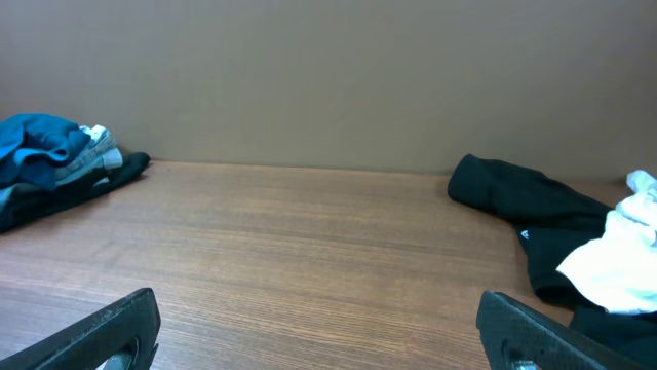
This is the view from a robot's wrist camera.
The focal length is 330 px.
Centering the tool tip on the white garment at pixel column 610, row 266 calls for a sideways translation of 0.248 meters to the right.
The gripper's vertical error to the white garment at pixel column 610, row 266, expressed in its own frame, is 0.114 meters down.
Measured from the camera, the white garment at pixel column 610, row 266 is 0.288 meters away.
